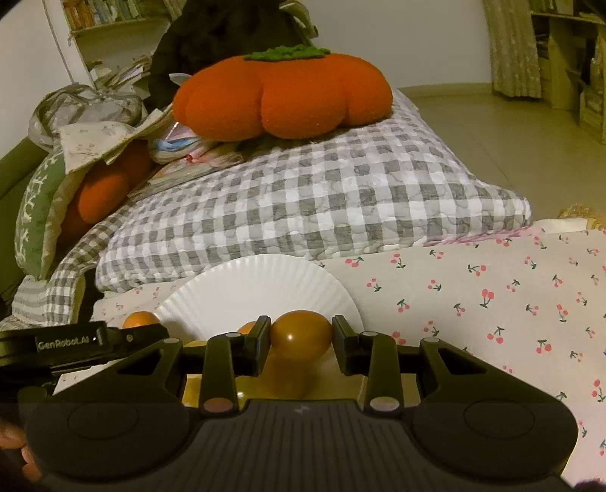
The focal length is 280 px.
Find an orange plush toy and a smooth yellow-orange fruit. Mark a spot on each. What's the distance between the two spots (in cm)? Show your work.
Orange plush toy: at (302, 91), depth ≈ 30.4 cm
Smooth yellow-orange fruit: at (302, 335), depth ≈ 13.0 cm
Difference in the image plane ≈ 24.1 cm
Depth difference = 30.4 - 13.0 = 17.4 cm
Straight-line distance = sqrt(difference in the image plane^2 + depth difference^2) = sqrt(24.1^2 + 17.4^2) = 29.7 cm
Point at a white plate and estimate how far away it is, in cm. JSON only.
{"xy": [238, 291], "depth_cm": 24.7}
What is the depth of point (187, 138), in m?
0.482
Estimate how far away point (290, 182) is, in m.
0.293
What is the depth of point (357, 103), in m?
0.324
